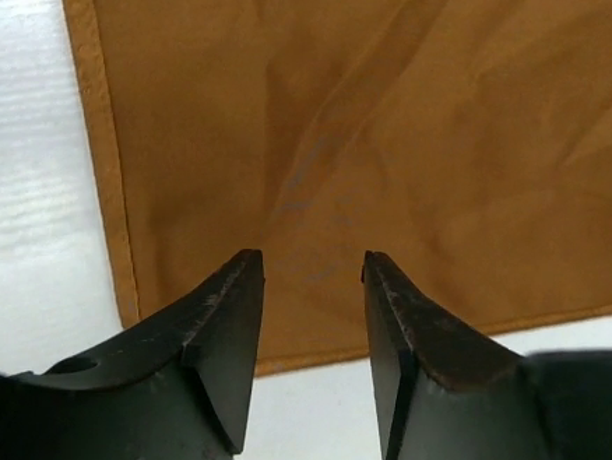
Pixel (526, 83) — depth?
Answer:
0.191 metres.
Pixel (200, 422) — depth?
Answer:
0.086 metres.
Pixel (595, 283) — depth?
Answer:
0.243 metres.
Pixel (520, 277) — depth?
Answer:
0.231 metres.
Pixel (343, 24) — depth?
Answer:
0.168 metres.
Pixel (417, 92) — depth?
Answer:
0.183 metres.
